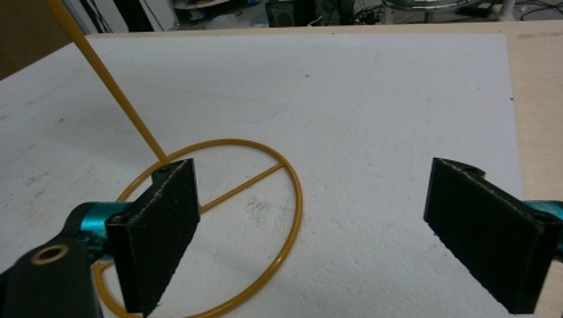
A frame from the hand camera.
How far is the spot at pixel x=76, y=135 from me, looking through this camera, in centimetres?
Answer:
34.0
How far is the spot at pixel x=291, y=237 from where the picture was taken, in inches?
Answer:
7.4
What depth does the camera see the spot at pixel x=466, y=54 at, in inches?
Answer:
11.8
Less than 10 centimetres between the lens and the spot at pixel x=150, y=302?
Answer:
Yep
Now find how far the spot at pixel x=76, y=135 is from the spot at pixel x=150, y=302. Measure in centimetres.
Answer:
34.9
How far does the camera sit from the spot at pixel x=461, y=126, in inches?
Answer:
9.1
